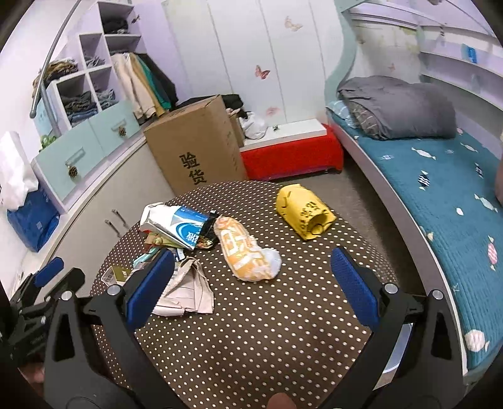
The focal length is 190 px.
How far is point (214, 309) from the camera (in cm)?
23.6
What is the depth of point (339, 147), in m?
1.354
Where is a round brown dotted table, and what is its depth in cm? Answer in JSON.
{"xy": [267, 330], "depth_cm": 19.6}
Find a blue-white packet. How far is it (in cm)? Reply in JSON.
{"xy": [179, 225], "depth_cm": 32.3}
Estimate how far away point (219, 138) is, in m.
1.015
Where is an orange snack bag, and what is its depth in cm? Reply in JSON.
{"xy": [245, 250], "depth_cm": 26.4}
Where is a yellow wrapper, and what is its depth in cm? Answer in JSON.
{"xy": [304, 211], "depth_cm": 27.7}
